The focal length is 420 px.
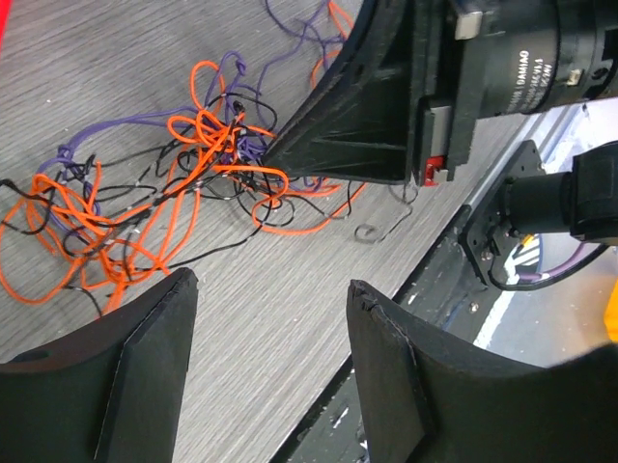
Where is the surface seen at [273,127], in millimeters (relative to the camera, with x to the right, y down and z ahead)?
(-25, -72, 289)

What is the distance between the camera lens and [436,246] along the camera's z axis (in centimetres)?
41.0

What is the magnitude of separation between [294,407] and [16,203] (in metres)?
0.213

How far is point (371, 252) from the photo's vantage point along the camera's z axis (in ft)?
1.137

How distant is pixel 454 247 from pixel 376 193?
0.122 m

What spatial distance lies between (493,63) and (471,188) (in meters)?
0.290

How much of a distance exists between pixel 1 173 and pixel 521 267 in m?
0.512

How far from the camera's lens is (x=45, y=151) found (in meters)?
0.198

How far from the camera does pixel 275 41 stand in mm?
294

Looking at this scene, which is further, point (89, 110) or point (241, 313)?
point (241, 313)

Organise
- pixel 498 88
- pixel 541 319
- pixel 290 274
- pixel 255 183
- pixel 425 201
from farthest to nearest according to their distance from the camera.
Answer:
pixel 541 319
pixel 425 201
pixel 290 274
pixel 255 183
pixel 498 88

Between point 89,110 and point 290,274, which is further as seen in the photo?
point 290,274

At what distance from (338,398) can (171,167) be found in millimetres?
207

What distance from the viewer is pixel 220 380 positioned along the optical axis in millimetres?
254

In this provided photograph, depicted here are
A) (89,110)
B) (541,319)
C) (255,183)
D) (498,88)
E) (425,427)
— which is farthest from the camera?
(541,319)

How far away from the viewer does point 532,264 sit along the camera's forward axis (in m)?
0.520

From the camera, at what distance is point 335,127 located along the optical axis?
21.4cm

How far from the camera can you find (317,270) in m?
0.308

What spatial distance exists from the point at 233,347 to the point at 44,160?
15.1cm

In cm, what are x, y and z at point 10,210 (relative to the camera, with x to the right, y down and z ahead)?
(-14.2, -1.0, 18.7)

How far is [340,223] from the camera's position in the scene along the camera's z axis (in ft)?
1.069

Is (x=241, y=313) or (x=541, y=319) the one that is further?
(x=541, y=319)

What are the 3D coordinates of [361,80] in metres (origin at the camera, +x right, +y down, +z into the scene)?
(0.022, -0.066, 0.183)
